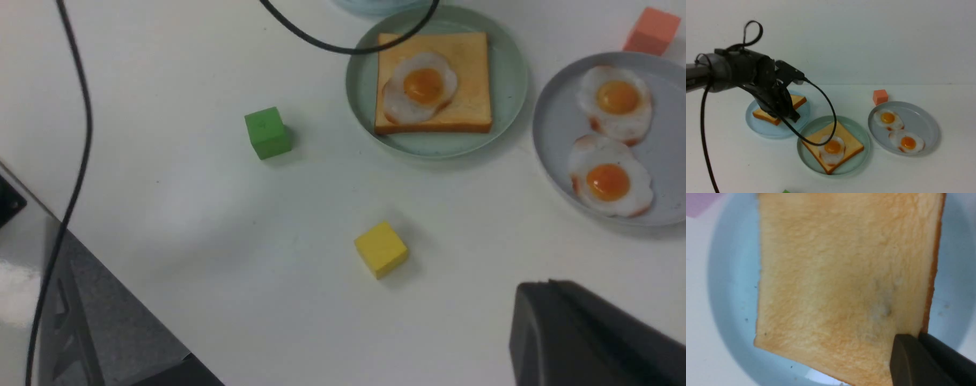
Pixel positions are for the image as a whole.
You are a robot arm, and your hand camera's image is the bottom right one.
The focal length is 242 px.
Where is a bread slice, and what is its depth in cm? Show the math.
Position in the image: (844, 281)
Endpoints: (759, 286), (933, 290)
Size in pixels = sqrt((933 - 759)^2 + (290 - 286)^2) = 174 px
Real size ≈ 10.3 cm
Distance from the camera = focal length * real size / size in pixels = 242 * 10.3 / 174 = 14.3 cm
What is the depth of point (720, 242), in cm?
18.6
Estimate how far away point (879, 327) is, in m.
0.136
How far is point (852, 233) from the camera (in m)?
0.140
